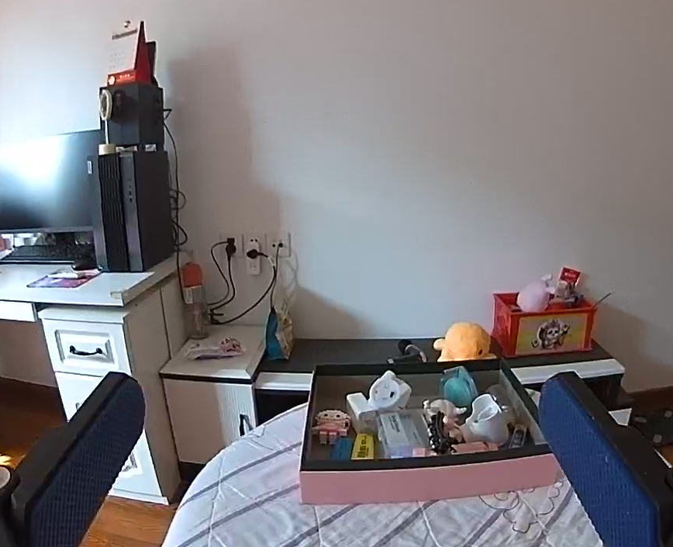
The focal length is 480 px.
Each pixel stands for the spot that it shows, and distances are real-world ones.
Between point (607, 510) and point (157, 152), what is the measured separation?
1.57m

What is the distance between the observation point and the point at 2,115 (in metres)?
1.61

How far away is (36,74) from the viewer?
5.147 feet

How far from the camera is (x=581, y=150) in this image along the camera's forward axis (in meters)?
1.55

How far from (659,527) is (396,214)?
159.1 cm

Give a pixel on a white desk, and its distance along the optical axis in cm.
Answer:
(39, 286), 122.1 cm

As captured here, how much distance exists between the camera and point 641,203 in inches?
61.86

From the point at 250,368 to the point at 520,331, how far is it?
865mm

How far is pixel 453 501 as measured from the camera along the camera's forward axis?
457 mm

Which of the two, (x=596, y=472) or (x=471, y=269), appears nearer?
(x=596, y=472)

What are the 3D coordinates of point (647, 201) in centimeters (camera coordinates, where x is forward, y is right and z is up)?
(156.8, 121.5, 26.0)

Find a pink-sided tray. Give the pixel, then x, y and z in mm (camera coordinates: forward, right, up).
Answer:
(427, 486), at (458, 94, -223)

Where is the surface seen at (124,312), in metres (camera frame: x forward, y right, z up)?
(1.199, -0.571, -0.111)

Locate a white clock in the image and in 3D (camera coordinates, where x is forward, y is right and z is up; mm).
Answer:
(390, 392), at (583, 67, -150)

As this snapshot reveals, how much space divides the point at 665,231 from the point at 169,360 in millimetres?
1915

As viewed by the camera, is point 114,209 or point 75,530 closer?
point 75,530

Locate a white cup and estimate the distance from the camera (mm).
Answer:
(485,420), 524 mm

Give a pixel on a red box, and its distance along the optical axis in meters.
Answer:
(543,323), 1.466 meters

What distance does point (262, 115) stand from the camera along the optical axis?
5.165ft

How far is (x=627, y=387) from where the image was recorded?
1740mm

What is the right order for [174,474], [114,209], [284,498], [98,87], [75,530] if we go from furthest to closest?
[98,87]
[174,474]
[114,209]
[284,498]
[75,530]

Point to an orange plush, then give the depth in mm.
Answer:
[464, 341], 1410 mm

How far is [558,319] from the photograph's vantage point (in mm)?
1461
